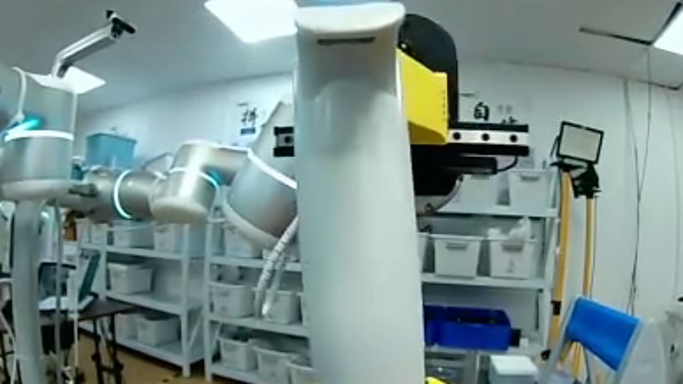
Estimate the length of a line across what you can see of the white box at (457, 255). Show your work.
True size ≈ 25.0 cm
Edge pixels: (435, 255), (479, 255)
Size in the image = 479 − 435 = 44 px
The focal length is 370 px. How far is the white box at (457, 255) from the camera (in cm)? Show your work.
Depth = focal length × true size / size in the image = 370 × 25.0 / 44 = 210.2 cm
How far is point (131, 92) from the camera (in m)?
3.199
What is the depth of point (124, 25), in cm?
60.3
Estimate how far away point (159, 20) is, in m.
2.002
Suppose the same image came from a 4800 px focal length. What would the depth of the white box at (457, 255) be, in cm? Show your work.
Depth = focal length × true size / size in the image = 4800 × 25.0 / 44 = 2727.3 cm
